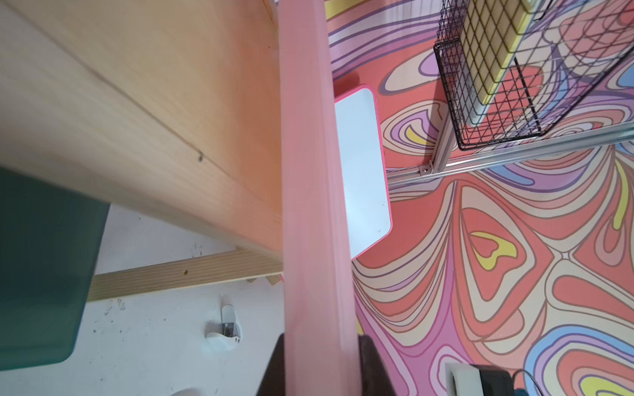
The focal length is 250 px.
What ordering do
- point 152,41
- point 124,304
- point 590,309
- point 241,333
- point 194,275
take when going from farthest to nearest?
point 590,309 → point 241,333 → point 124,304 → point 194,275 → point 152,41

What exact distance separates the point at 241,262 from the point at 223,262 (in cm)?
1.4

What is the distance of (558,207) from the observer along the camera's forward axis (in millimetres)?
588

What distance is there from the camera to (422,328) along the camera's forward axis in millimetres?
586

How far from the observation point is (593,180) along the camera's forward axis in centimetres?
58.6

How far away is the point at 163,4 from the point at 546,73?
24.50 inches

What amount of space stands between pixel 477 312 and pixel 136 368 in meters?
0.640

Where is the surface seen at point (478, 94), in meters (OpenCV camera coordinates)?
(0.143, -0.086, 0.218)

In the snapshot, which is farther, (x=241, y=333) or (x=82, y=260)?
(x=241, y=333)

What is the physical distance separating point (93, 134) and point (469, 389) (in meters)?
0.284

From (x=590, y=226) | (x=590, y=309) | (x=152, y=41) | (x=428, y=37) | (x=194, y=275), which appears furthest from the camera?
(x=590, y=226)

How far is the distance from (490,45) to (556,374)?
2.149 ft

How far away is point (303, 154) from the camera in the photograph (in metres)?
0.088

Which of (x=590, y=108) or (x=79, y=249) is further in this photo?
(x=590, y=108)

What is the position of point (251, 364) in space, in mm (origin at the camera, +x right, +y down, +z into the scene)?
(-115, 278, 455)

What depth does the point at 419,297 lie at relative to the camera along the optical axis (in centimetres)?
61.1

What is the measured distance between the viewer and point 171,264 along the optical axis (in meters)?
0.202

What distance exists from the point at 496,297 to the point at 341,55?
597 mm

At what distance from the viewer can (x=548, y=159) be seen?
2.076 feet

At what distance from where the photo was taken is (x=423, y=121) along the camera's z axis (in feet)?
1.781

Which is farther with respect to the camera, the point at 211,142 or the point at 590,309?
the point at 590,309

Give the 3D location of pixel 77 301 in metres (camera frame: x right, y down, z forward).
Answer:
(-0.167, 0.068, 0.188)

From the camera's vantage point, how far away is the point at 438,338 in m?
0.570
